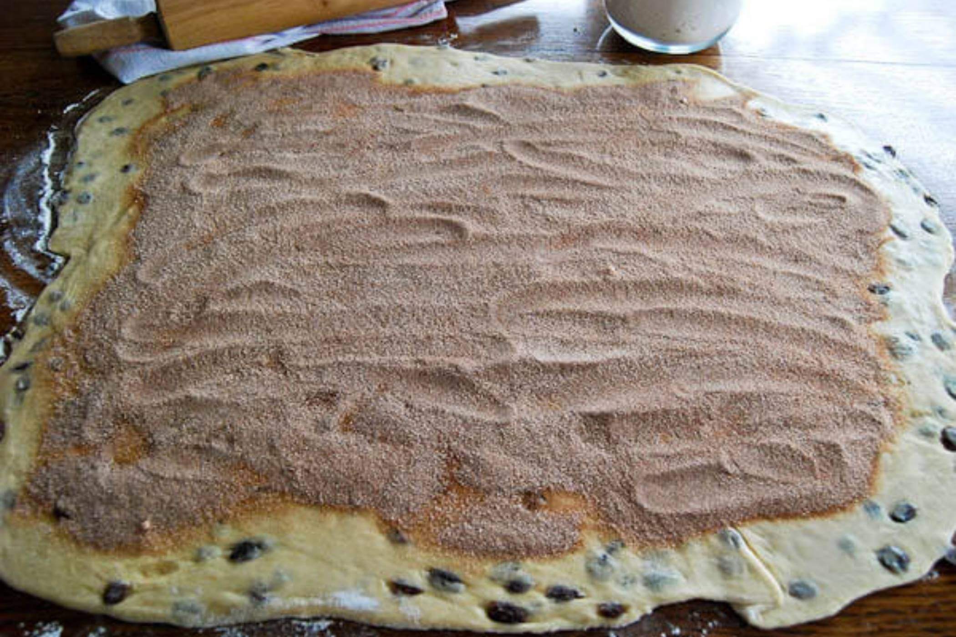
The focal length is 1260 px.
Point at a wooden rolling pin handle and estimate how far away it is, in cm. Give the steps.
Location: (106, 34)
Endpoints: (55, 44), (159, 25)
Size in pixels = sqrt((159 - 55)^2 + (44 - 25)^2) = 106 px
Physical size ≈ 8.5 cm
Depth = focal length * physical size / size in pixels = 1260 * 8.5 / 106 = 101.0 cm
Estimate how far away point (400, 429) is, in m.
0.797
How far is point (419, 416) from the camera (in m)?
0.803
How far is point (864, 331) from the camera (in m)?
0.865
